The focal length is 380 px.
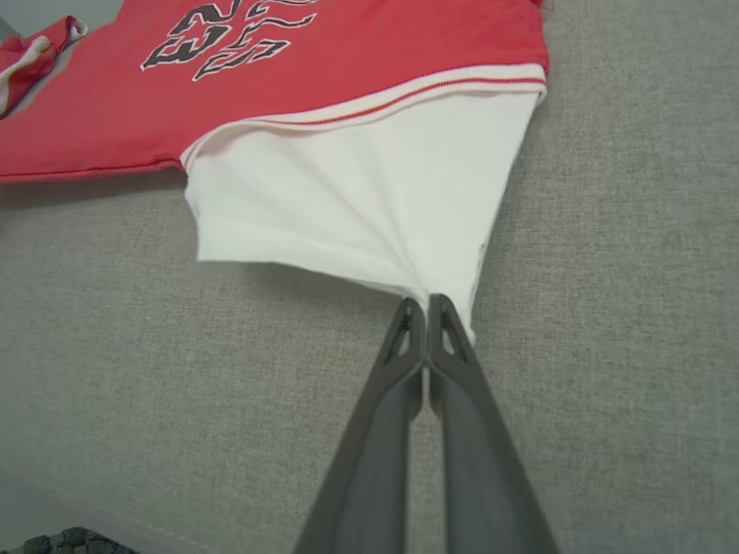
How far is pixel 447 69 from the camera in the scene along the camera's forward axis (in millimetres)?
160

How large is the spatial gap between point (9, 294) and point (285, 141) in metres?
0.207

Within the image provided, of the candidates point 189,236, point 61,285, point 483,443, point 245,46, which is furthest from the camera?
point 245,46

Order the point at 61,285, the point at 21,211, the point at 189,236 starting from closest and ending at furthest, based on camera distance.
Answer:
the point at 189,236 → the point at 61,285 → the point at 21,211

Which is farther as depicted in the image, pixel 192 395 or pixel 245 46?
pixel 245 46

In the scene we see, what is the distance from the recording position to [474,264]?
0.121m

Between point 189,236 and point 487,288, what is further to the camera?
point 189,236

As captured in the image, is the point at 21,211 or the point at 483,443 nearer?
the point at 483,443

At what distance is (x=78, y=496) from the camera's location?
17.9 cm

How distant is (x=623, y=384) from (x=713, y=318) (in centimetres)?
3.4

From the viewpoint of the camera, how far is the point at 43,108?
33.1 centimetres

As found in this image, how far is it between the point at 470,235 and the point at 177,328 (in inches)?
5.28

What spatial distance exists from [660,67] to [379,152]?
0.396ft

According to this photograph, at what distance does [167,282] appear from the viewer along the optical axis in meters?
0.188

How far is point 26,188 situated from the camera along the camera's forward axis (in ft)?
0.925

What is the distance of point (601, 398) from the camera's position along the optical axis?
0.105 metres

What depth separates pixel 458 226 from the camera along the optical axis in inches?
5.05

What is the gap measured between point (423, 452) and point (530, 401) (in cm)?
3.8

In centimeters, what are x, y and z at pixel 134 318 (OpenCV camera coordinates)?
(-11.0, 1.9, 18.9)

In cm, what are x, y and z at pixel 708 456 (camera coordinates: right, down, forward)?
(9.2, 4.9, 9.1)

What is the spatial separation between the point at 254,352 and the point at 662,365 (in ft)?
0.468

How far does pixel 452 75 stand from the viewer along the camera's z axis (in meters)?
0.157

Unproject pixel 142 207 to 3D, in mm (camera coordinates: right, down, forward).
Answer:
(-122, -38, 216)
